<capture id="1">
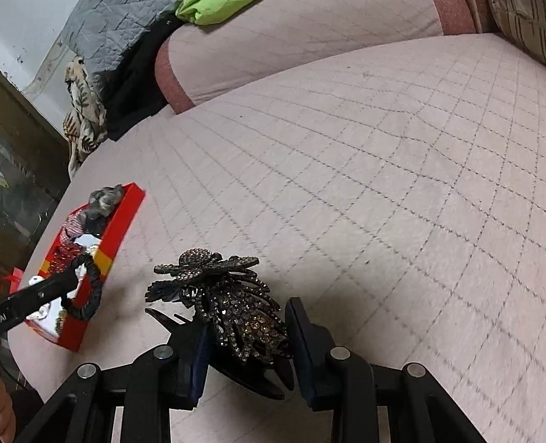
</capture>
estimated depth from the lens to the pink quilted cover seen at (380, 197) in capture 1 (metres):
0.191
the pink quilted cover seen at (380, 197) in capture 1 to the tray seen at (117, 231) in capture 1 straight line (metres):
0.322
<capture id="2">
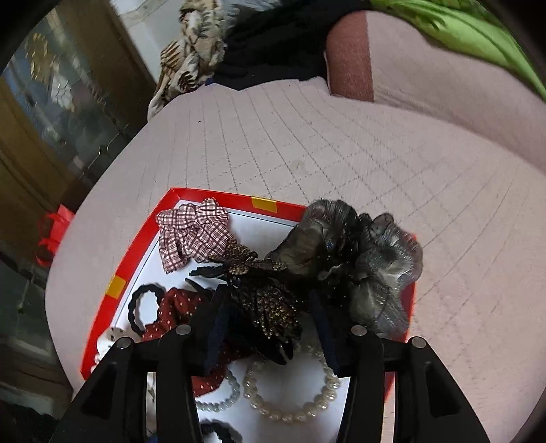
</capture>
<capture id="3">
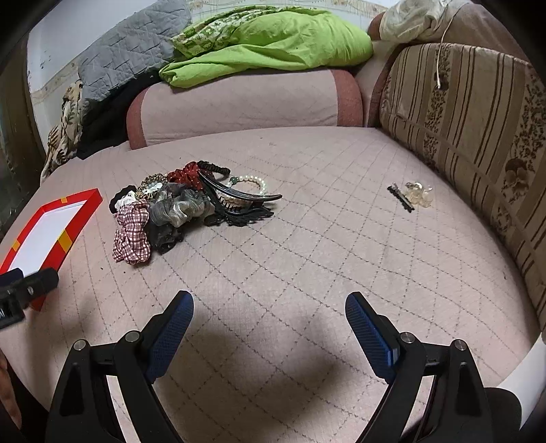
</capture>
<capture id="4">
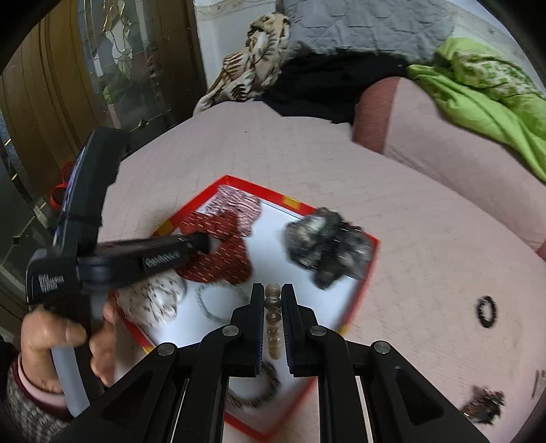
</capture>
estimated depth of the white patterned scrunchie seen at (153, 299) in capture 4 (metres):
0.188
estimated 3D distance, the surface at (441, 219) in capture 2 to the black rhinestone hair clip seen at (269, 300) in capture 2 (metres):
0.191
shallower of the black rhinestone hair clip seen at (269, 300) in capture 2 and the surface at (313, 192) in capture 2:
black rhinestone hair clip seen at (269, 300) in capture 2
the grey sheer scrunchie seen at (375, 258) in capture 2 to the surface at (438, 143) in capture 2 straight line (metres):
0.270
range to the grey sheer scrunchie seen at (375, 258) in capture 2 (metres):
0.110
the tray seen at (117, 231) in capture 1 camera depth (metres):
0.311
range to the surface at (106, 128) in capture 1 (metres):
0.788
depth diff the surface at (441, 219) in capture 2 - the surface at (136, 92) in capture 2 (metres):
-0.502
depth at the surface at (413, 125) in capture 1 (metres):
0.217
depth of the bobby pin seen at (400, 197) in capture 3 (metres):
0.268
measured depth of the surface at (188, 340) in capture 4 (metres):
0.193
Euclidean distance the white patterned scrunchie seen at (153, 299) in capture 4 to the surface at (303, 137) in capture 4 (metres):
0.455
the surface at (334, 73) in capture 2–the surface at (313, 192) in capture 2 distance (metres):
0.333
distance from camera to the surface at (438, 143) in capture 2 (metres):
0.217
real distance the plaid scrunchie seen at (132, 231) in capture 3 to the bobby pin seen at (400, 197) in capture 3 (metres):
0.353
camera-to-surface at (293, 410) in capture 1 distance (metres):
0.120
